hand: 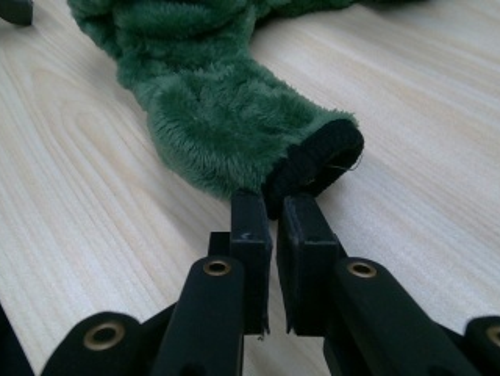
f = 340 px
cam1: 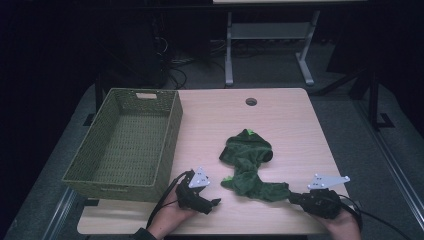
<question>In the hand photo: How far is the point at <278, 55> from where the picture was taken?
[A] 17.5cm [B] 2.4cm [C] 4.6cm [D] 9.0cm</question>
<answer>A</answer>
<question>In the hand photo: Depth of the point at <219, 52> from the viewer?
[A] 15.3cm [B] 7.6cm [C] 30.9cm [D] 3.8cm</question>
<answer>A</answer>
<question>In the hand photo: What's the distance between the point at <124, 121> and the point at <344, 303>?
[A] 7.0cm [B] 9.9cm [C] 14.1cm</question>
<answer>C</answer>
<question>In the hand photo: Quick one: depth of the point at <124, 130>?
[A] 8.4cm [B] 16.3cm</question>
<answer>B</answer>
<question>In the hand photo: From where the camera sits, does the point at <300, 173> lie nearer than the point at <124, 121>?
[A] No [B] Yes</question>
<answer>B</answer>
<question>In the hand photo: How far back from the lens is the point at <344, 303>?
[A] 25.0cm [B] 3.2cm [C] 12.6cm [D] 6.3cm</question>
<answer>D</answer>
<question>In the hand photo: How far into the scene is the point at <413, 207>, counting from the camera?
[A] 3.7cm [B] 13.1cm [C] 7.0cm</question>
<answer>B</answer>
